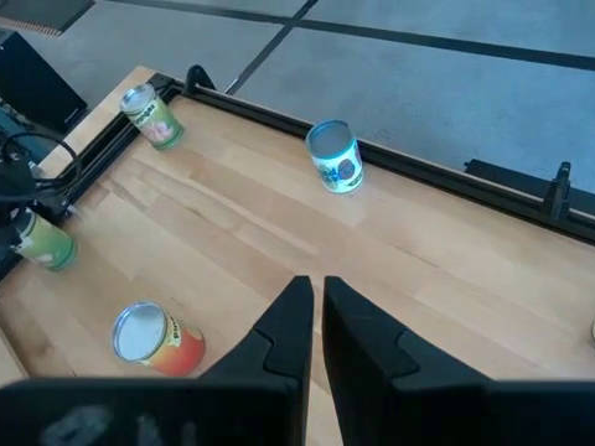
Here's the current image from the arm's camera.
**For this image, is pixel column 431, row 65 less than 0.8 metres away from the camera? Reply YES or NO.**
NO

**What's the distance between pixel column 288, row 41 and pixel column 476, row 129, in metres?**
1.21

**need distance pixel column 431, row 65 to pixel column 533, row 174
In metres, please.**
0.72

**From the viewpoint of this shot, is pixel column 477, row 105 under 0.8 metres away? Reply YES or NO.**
NO

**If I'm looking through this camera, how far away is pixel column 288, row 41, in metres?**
2.27

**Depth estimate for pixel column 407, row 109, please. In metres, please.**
1.75

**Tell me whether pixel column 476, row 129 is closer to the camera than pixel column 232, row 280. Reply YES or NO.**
NO

